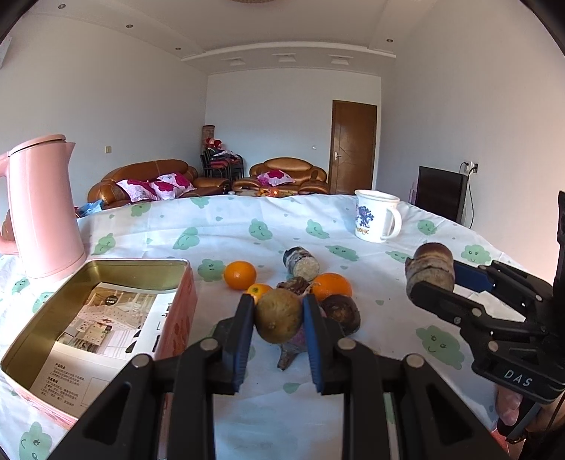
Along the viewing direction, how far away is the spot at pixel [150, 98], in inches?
It's about 102 inches away.
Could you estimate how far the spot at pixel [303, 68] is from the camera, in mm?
Close to 3677 millimeters.
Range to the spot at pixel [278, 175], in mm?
I'd say 3534 millimeters.
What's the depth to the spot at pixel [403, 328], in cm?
It's about 20 centimeters away.
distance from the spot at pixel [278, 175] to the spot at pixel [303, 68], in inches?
Estimated: 94 inches.
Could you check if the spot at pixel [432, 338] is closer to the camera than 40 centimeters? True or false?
true
